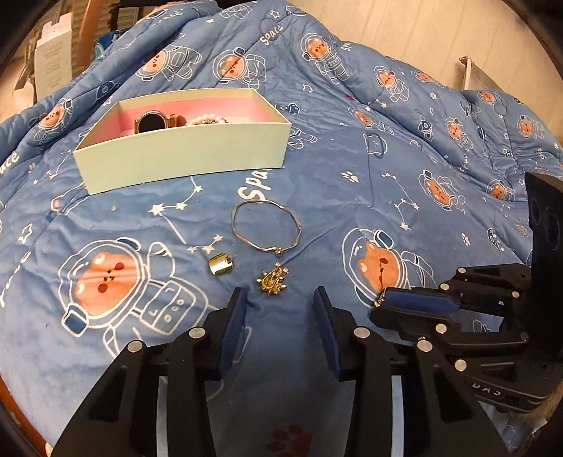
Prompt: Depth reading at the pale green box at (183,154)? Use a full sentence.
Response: The camera sees the pale green box at (183,154) at a depth of 15.8 cm.

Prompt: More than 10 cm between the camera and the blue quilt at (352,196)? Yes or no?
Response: yes

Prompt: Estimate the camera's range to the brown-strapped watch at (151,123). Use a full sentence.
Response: The brown-strapped watch at (151,123) appears at a camera distance of 18.8 cm.

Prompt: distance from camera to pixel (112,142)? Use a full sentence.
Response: Along the camera's viewing axis, pixel (112,142) is 11.9 cm out.

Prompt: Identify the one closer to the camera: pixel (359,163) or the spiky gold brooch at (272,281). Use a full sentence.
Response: Checking pixel (359,163) against the spiky gold brooch at (272,281), the one with less depth is the spiky gold brooch at (272,281).

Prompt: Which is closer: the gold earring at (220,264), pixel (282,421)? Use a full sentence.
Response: For the gold earring at (220,264) versus pixel (282,421), closer to the camera is pixel (282,421).

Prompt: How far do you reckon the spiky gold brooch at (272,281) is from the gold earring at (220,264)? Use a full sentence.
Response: The spiky gold brooch at (272,281) and the gold earring at (220,264) sit about 3.3 cm from each other.

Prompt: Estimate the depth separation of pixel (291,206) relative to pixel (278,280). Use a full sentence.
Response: Behind pixel (278,280), at a greater camera distance, sits pixel (291,206), by 4.9 cm.

